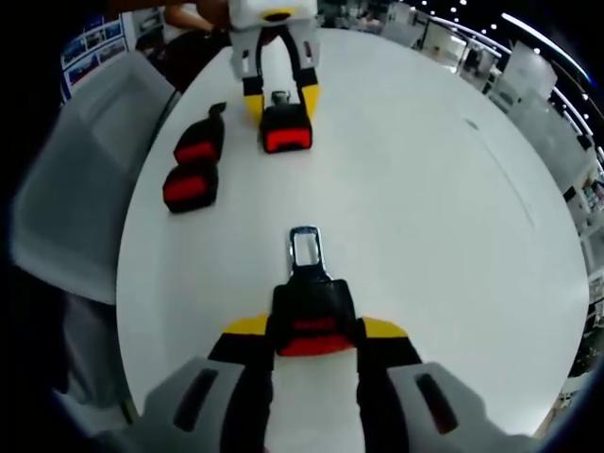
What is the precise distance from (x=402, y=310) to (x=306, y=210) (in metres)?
0.111

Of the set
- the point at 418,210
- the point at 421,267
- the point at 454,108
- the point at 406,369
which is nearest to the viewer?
the point at 406,369

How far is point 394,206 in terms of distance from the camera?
171 millimetres

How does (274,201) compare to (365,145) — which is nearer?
(274,201)

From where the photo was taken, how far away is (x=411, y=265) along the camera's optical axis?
146 mm

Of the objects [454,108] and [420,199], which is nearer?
[420,199]

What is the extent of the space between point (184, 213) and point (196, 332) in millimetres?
109

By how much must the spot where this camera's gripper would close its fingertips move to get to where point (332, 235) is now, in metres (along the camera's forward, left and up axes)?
(0.031, -0.015, 0.059)

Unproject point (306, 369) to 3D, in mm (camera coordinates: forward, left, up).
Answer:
(113, 2, -94)

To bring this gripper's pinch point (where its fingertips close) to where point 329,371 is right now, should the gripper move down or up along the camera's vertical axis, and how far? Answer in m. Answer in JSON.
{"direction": "down", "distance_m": 0.034}

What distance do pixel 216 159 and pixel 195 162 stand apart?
0.028 meters

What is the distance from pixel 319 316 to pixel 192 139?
20.3 centimetres

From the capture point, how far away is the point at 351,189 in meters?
0.178

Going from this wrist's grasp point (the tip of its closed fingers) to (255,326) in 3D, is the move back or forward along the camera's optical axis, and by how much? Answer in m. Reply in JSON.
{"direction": "back", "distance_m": 0.036}

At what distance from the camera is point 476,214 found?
0.171 m

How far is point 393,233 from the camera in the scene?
158 millimetres

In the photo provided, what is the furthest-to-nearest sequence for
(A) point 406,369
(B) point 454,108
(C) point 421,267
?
(B) point 454,108 → (C) point 421,267 → (A) point 406,369

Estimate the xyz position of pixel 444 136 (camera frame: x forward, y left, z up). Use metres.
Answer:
(0.235, -0.212, 0.150)

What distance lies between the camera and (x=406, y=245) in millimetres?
154

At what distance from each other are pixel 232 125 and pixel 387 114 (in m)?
0.222

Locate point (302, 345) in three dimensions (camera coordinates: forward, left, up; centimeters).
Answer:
(10.2, 0.4, -6.6)

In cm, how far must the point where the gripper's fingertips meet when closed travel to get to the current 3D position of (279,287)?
3.4

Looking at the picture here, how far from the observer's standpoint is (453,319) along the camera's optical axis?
0.124m

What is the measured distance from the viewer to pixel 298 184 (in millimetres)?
179

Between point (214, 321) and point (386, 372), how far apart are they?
121 millimetres

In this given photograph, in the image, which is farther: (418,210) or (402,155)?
(402,155)

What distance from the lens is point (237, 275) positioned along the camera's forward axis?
0.463ft
